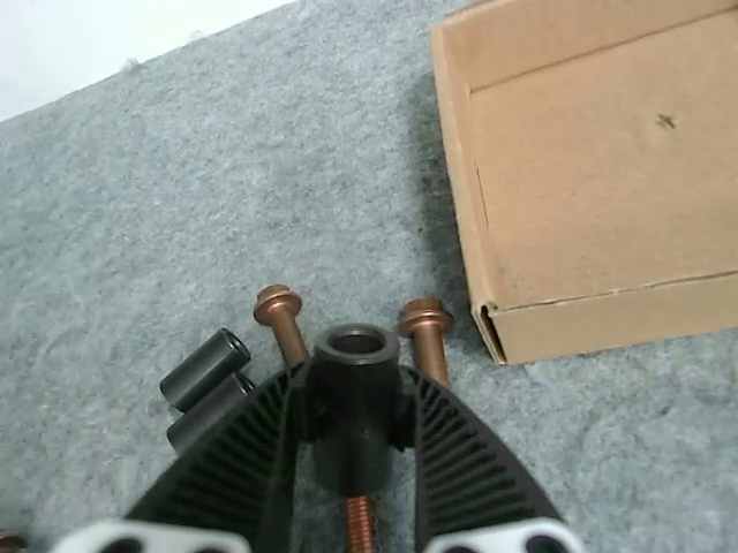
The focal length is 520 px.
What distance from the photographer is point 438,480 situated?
90 millimetres

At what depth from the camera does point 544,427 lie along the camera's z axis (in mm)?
164

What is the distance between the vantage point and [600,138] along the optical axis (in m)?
0.218

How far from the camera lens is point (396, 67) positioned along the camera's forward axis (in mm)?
299

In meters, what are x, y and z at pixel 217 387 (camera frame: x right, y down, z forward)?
(-0.064, 0.043, 0.200)

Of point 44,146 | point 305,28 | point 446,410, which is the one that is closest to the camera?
point 446,410

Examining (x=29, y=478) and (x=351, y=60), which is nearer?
(x=29, y=478)

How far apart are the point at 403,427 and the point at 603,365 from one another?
0.082m

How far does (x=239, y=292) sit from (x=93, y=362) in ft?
0.263

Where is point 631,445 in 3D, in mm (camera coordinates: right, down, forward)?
(73, 49, 153)

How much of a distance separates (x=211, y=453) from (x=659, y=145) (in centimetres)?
19.8

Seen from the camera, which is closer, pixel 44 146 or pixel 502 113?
pixel 502 113

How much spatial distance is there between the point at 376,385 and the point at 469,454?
2.7 cm

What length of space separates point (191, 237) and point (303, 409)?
0.191m

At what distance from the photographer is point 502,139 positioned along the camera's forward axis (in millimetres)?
237

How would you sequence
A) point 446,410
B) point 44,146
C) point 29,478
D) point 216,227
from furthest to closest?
1. point 44,146
2. point 216,227
3. point 29,478
4. point 446,410

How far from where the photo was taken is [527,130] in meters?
0.235

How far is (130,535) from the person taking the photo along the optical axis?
0.229ft

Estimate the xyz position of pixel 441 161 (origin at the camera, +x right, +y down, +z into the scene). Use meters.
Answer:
(0.027, -0.054, 0.245)

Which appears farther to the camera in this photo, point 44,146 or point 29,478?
point 44,146

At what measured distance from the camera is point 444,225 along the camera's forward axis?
223 millimetres

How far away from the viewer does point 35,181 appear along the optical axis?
37.9cm

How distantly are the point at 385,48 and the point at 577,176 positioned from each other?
0.526 ft
